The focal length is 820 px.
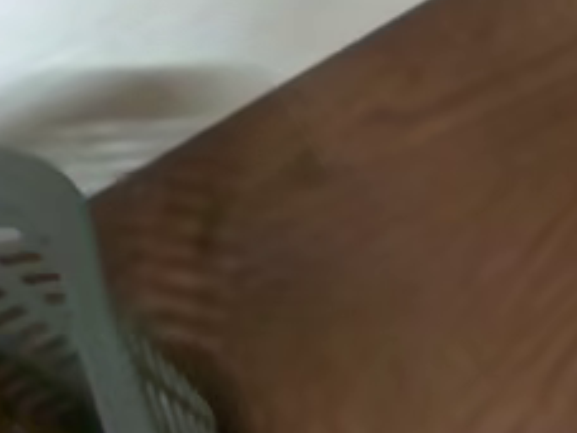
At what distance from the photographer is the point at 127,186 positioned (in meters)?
0.70

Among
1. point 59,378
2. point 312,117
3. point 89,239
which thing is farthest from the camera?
point 312,117

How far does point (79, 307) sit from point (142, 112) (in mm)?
345

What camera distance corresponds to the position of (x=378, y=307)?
597mm

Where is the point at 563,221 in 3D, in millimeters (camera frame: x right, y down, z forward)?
(200, 4, 580)

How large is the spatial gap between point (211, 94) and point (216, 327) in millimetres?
185

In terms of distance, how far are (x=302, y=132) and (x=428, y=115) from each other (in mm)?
104

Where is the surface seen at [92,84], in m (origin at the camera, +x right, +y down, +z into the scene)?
(-0.137, -0.095, 0.613)

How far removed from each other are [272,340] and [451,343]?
5.12 inches

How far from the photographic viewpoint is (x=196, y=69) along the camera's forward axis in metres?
0.64

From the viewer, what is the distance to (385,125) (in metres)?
0.65

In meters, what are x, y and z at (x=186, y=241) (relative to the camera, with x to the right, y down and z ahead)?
(-0.076, 0.018, 0.665)

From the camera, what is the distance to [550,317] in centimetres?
55.6

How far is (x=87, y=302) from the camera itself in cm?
33.6

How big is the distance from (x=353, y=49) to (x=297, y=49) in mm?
52

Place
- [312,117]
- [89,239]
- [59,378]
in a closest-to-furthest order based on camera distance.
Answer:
[89,239] < [59,378] < [312,117]

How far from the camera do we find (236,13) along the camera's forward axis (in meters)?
0.61

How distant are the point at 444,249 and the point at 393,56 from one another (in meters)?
0.18

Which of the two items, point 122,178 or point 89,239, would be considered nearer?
point 89,239

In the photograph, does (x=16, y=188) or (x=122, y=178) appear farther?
(x=122, y=178)

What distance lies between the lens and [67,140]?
25.57 inches

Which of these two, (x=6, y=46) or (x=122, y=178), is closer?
(x=6, y=46)

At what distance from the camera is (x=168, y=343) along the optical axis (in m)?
0.64
